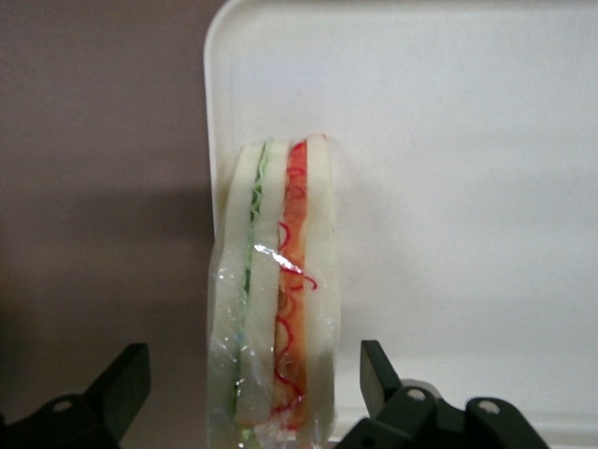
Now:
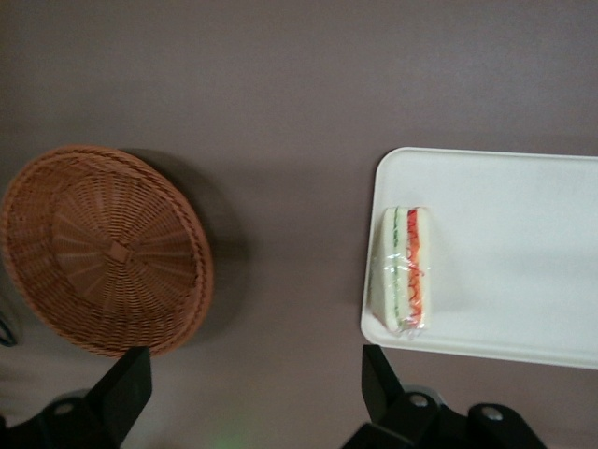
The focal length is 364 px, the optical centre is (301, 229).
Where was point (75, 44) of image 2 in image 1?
out of view
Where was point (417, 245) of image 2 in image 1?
[302, 215]
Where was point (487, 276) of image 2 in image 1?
[471, 280]
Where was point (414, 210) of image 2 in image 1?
[302, 143]
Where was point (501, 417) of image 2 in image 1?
on the gripper
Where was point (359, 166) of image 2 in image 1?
[173, 54]
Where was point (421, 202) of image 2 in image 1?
[319, 125]
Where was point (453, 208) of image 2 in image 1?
[387, 134]
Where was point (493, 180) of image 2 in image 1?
[467, 61]
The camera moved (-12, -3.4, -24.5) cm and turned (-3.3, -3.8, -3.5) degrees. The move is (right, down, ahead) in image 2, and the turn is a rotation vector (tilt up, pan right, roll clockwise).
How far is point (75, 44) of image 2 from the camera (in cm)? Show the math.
Same point in image 1: out of view, so can't triangulate
Estimated depth ~ 44.0 cm
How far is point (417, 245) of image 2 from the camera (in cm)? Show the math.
Same point in image 1: (302, 215)
Lens distortion: small
Corrected for the turn = (302, 215) rotated by (3.3, 3.8, 3.5) degrees = (328, 195)
Parallax in x = 328 - 417 = -89 px
Pixels from centre = 328 - 301 = 27 px
Depth = (focal length * move right - pixels from centre * move ahead) / parallax = (364 * (-12) - 27 * (-24.5)) / (-89) = (-4368 - (-661.5)) / (-89) = -3706.5 / (-89) = 41.6 cm
